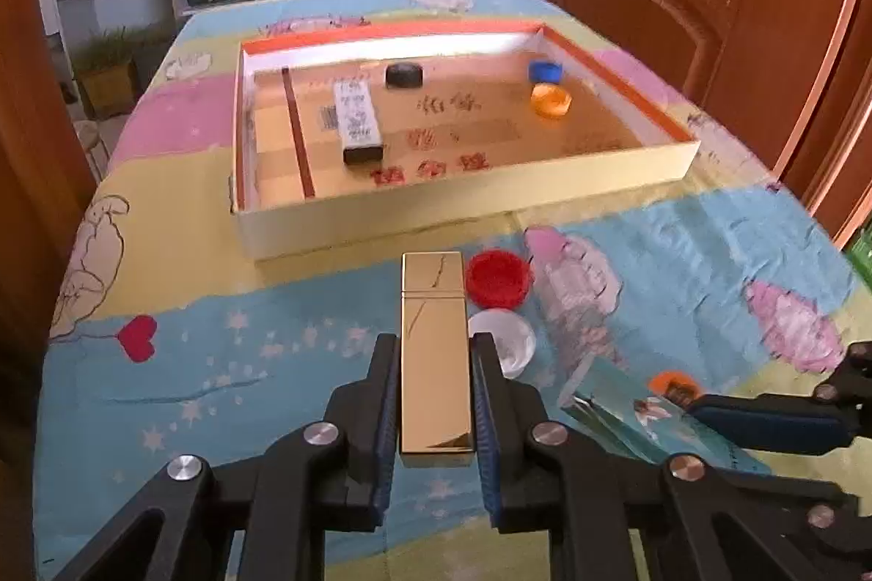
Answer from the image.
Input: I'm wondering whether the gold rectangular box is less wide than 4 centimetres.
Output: yes
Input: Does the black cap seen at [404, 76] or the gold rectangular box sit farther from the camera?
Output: the black cap
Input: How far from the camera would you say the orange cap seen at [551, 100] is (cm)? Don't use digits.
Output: thirty-three centimetres
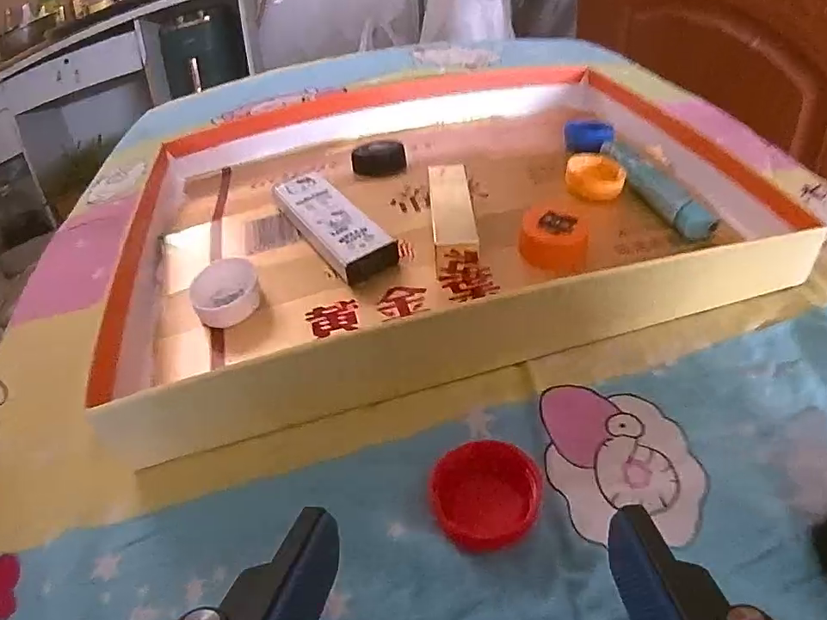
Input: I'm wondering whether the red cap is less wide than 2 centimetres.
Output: no
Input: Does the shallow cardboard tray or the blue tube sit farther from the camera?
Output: the blue tube
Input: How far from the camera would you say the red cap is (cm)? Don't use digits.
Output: fourteen centimetres
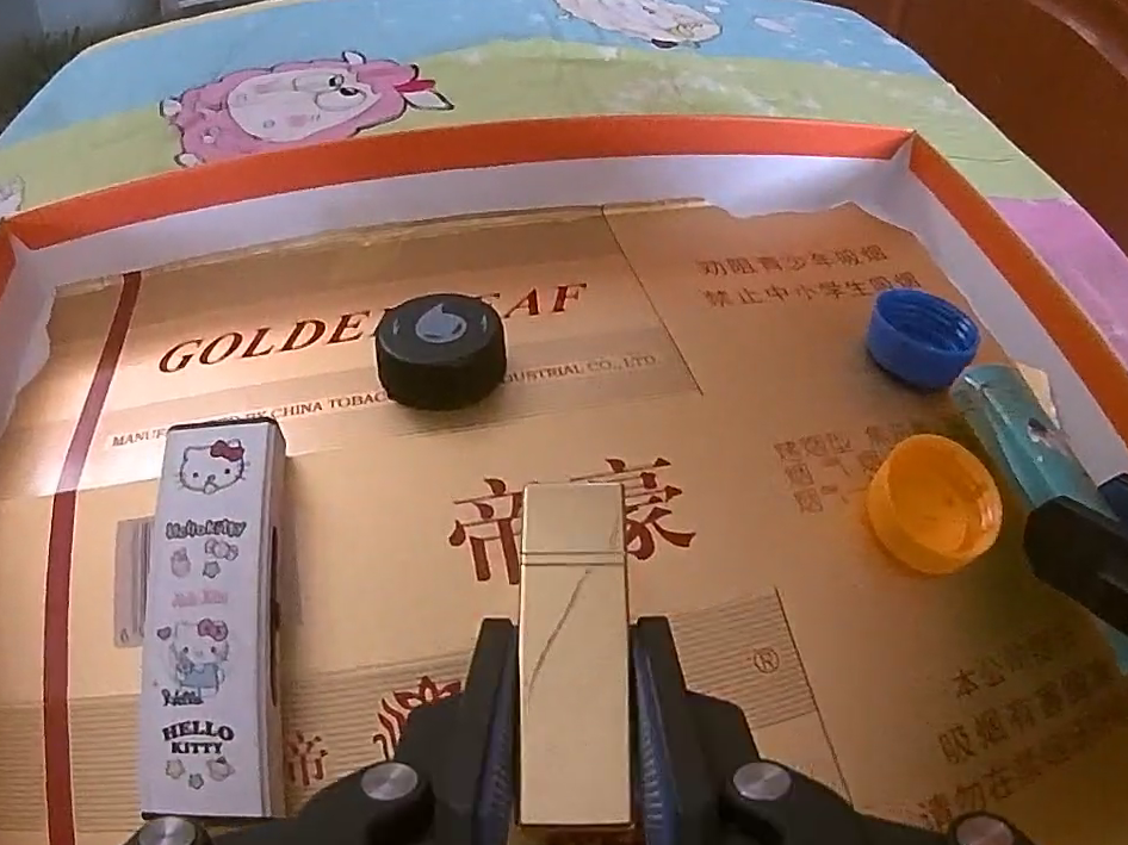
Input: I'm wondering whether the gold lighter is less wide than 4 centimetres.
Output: yes
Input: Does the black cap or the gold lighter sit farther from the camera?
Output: the black cap
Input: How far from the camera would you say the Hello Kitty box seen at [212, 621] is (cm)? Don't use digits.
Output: eleven centimetres
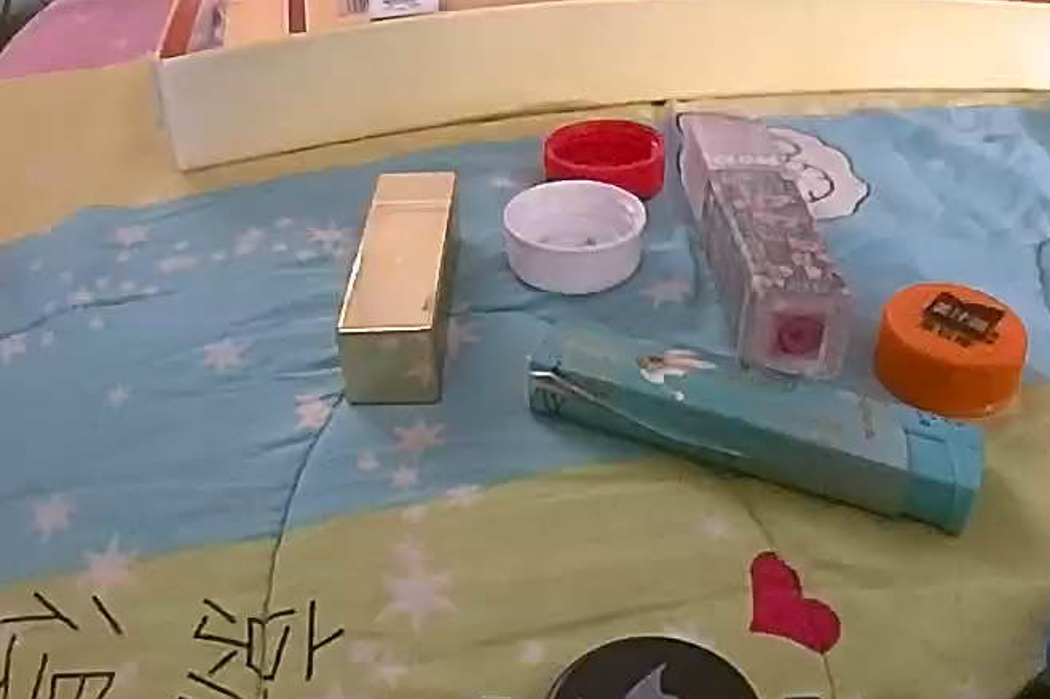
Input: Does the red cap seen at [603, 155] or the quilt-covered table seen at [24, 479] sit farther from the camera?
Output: the red cap
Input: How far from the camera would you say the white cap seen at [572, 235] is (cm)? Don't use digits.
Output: twenty-one centimetres
